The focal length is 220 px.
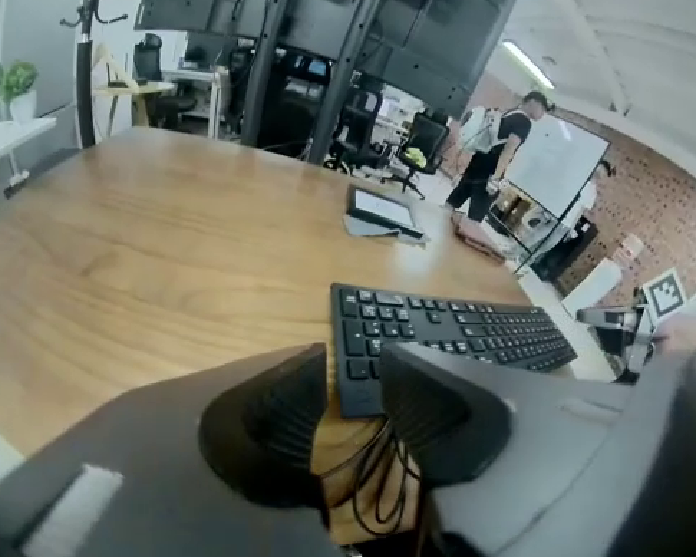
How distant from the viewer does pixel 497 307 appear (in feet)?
0.966

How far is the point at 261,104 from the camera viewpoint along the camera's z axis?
0.432 m

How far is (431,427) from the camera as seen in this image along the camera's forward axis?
0.082 metres

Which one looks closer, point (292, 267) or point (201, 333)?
point (201, 333)

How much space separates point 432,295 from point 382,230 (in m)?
0.138

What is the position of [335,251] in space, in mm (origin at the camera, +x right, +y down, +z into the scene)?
(-18, -36, 290)

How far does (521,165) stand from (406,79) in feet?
7.088

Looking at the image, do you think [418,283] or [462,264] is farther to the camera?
[462,264]

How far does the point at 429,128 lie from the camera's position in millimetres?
2216

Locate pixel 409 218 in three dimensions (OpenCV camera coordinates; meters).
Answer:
(0.124, -0.118, 0.410)

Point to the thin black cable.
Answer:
(378, 488)

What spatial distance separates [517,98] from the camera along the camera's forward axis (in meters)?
2.424

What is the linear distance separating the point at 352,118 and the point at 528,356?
75.01 inches

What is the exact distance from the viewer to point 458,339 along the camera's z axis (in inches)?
9.12

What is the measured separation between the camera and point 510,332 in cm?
27.2

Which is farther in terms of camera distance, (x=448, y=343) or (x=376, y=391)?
(x=448, y=343)

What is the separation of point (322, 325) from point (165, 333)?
139 millimetres

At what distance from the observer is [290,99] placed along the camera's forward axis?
1.278 m
